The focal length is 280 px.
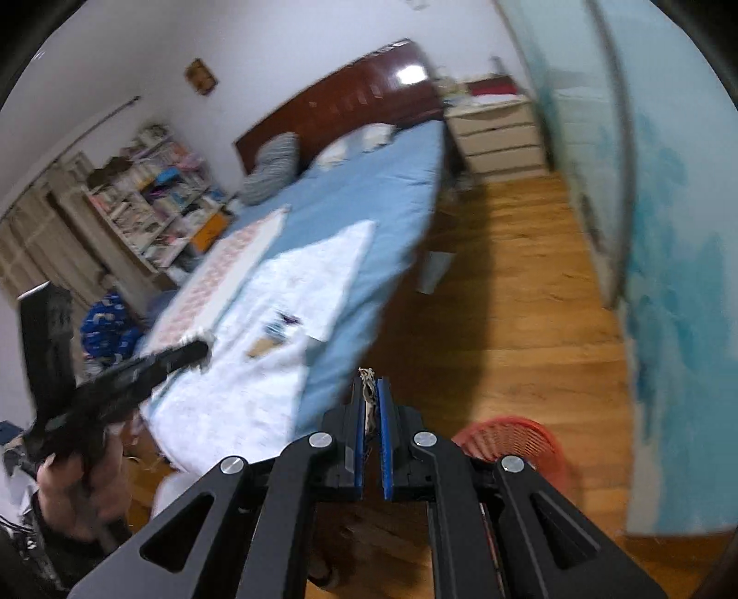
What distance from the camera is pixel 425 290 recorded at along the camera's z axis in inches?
48.73

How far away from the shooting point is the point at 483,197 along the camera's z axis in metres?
1.47

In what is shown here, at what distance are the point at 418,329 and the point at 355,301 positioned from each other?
565 millimetres

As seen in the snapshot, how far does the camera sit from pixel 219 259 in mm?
1715

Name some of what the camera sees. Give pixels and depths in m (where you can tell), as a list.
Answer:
- blue sheet (378, 193): 0.963 m
- white cloth (258, 360)
- bookshelf (151, 198): 1.913 m
- red mesh basket (512, 437)
- pale blue wall (669, 276)

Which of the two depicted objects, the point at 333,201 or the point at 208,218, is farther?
the point at 208,218

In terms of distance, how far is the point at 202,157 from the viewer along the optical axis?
7.426 feet

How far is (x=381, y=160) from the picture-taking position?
126.5cm

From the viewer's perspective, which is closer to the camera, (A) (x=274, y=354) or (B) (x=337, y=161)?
(A) (x=274, y=354)

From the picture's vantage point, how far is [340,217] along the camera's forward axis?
39.24 inches

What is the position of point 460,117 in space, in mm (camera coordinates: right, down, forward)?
(503, -1093, 1223)

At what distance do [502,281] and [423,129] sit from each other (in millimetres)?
1004

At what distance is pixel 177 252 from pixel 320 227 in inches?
70.36

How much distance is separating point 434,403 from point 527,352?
1.150 ft

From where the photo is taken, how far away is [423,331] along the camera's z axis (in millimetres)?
1099

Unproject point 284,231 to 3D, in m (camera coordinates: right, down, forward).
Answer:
(-0.396, -0.400, 1.260)

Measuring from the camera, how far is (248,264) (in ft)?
4.09

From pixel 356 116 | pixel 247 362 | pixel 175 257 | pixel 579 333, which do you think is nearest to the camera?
pixel 247 362
